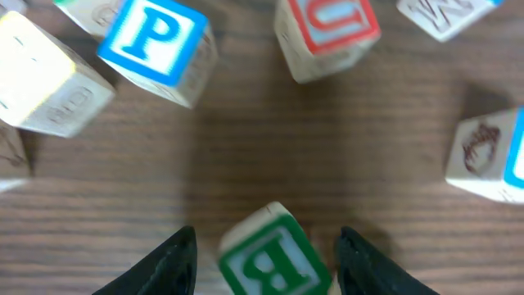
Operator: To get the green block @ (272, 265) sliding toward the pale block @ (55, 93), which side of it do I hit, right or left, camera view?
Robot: Right.
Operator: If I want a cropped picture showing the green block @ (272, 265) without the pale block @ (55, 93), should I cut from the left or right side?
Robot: Left.
